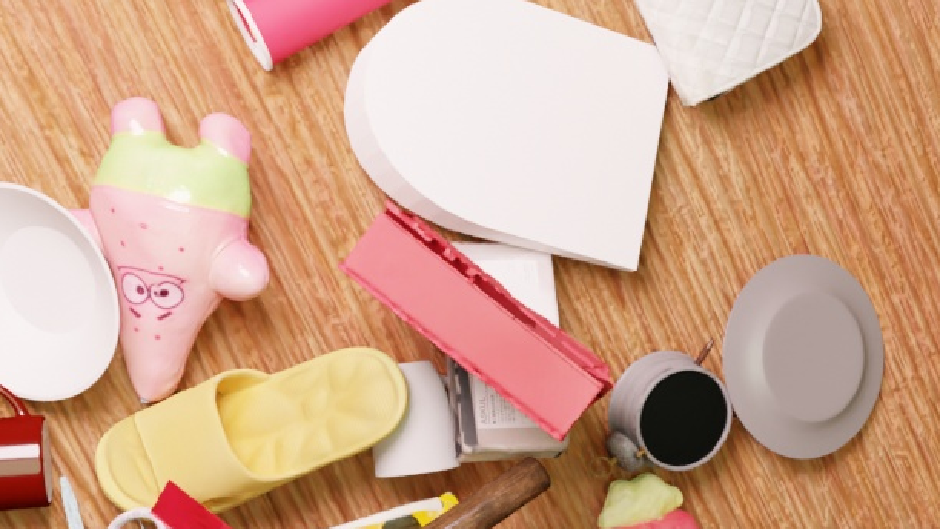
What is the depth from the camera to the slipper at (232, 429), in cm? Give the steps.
Edge pixels: (103, 492), (400, 365)
Real size across the view ~ 25.5 cm
Size in the image = sqrt((400 - 103)**2 + (492 - 365)**2) = 323 px
Focal length ~ 1410 px
Distance = focal length * real size / size in the image = 1410 * 25.5 / 323 = 111.3 cm
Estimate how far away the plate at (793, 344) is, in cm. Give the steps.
Edge pixels: (802, 254), (802, 460)
Real size across the view ~ 17.9 cm
Size in the image = 460 - 254 = 206 px
Distance = focal length * real size / size in the image = 1410 * 17.9 / 206 = 122.5 cm
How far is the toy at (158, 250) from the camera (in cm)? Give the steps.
Edge pixels: (127, 98), (170, 394)
Real size across the view ~ 23.5 cm
Size in the image = sqrt((170 - 127)**2 + (394 - 98)**2) = 299 px
Distance = focal length * real size / size in the image = 1410 * 23.5 / 299 = 110.8 cm
